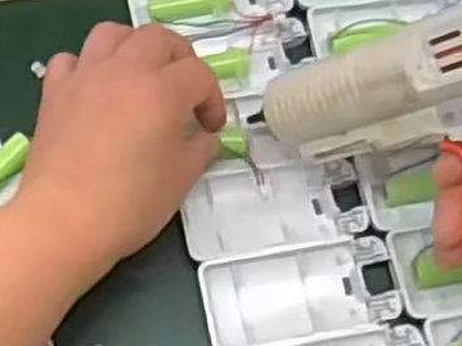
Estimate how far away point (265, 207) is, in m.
0.431
